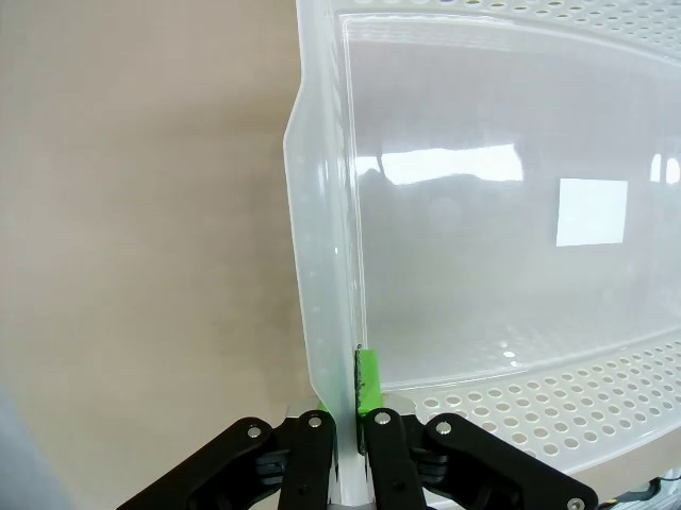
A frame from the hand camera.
Input: How far away does the perforated plastic basket @ (318, 267) sit from the point where this was shot?
[A] 10.0 cm
[B] 5.2 cm
Output: A
Input: closest to cam between the spot at pixel (646, 307) and the spot at pixel (108, 47)?
[A] the spot at pixel (646, 307)
[B] the spot at pixel (108, 47)
Output: B
Input: So how far away from us is the white rectangular sticker @ (591, 213) in this picture?
[A] 78.2 cm
[B] 17.3 cm
[C] 36.7 cm
[D] 166.6 cm
Output: B
